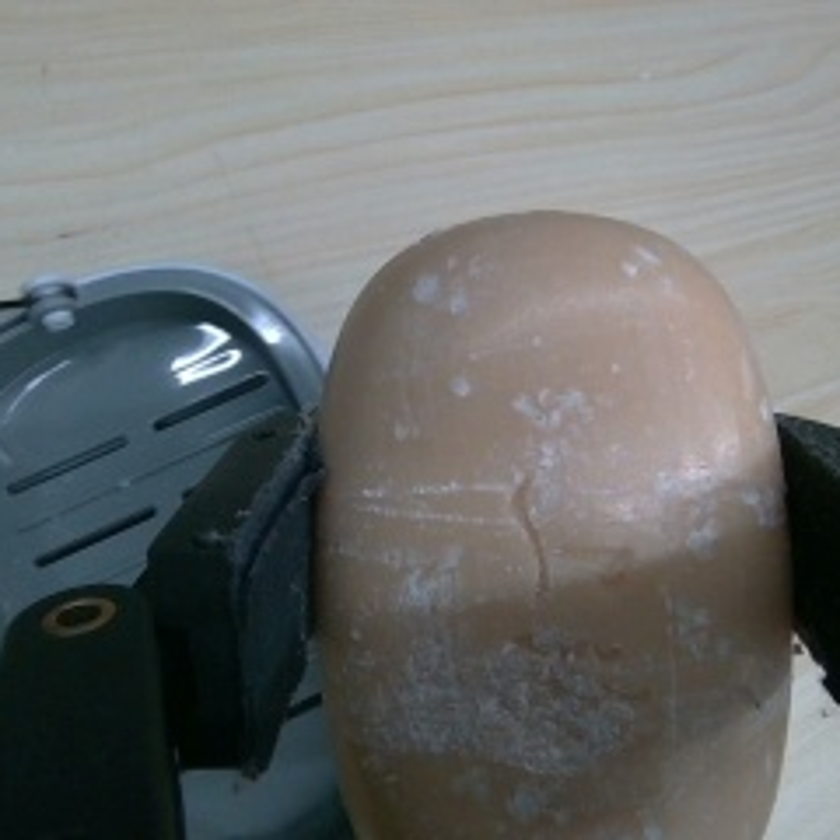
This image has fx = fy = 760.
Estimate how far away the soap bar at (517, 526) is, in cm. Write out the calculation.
True span ≈ 5.2 cm
Endpoints: (320, 526), (782, 526)
Apparent span = 782 - 320 = 462 px
Distance from the camera = focal length * true span / apparent span = 760 * 5.2 / 462 = 8.6 cm
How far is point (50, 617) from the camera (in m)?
0.066
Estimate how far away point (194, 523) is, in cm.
7.1
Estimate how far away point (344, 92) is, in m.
0.247
